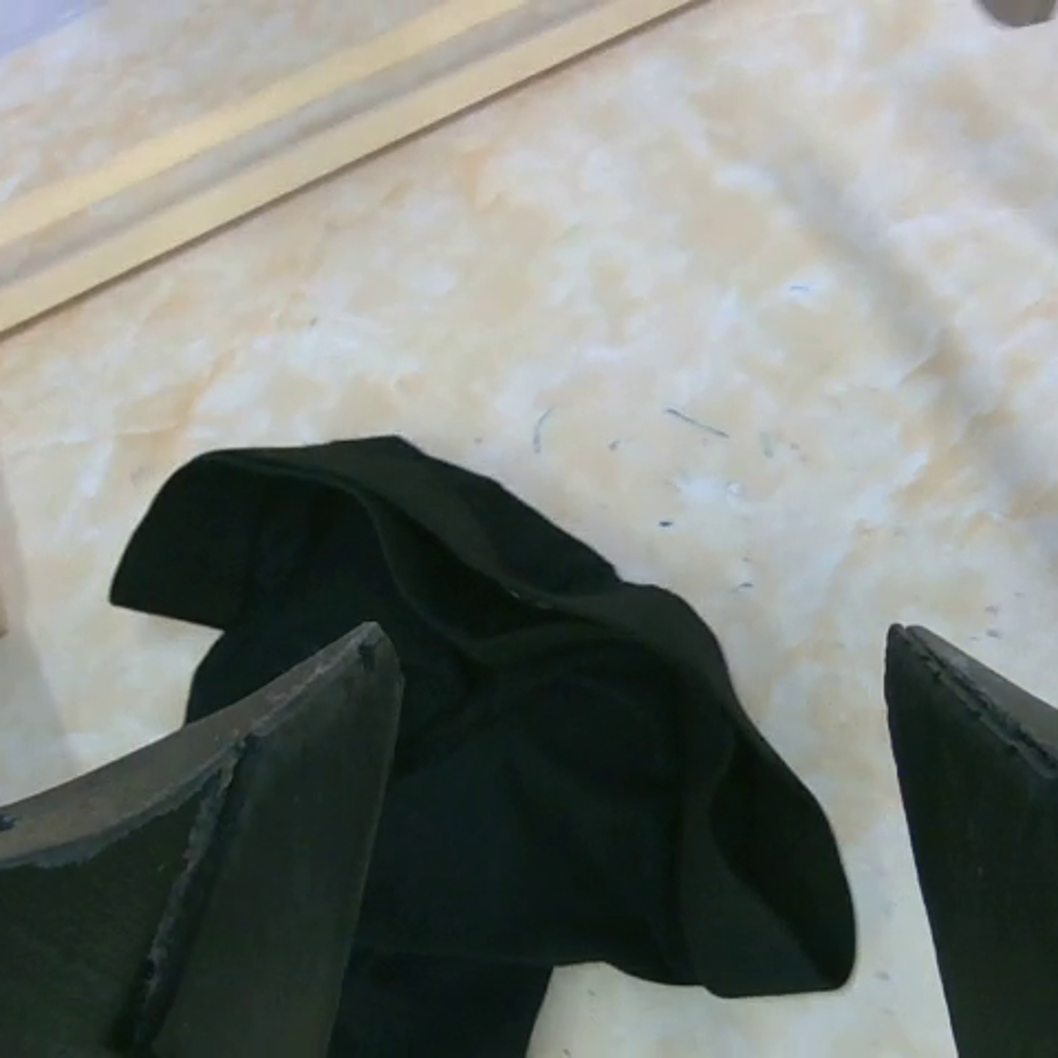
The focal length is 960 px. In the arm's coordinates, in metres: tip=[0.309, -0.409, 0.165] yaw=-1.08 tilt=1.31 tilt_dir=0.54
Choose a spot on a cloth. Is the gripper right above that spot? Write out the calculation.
Cloth: pixel (607, 832)
Going straight down, the gripper lands at: (703, 781)
Gap right in the image ~ -0.028 m
Gap up in the image ~ -0.010 m
Image right, in the arm's axes = (cos(yaw), sin(yaw)) = (cos(-1.08), sin(-1.08)) = (0.471, -0.882)
Image up, in the arm's axes = (-sin(yaw), cos(yaw)) = (0.882, 0.471)
Move = gap right * image right + gap up * image up = -0.028 * (0.471, -0.882) + (-0.010) * (0.882, 0.471) = (-0.022, 0.020) m
Goal = tip + move = (0.309, -0.409) + (-0.022, 0.020) = (0.287, -0.389) m
Distance to move = sqrt((-0.022)**2 + 0.020**2) = 0.030 m
Lined up (within 0.02 m)? 0.030 >= 0.02, so no
